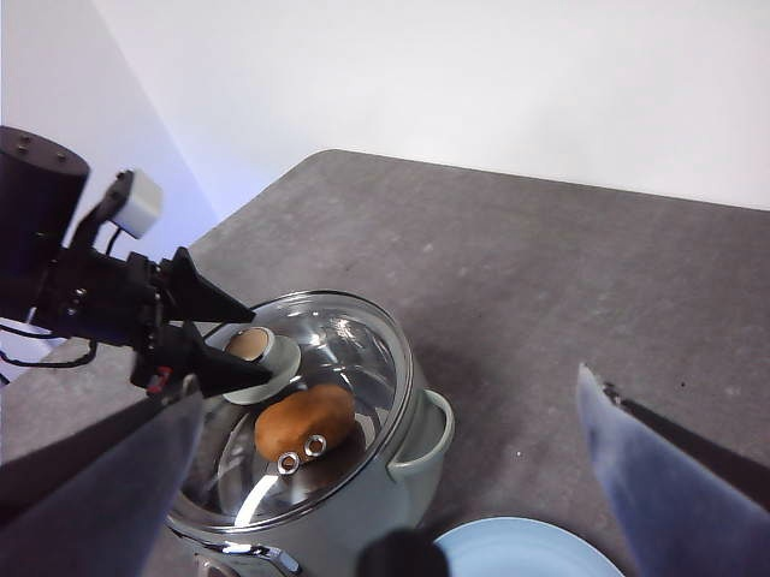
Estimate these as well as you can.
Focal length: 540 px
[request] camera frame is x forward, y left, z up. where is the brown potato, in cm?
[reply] [47.2, 7.9, -11.8]
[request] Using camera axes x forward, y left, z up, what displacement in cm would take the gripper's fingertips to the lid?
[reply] [39.8, 3.1, -3.7]
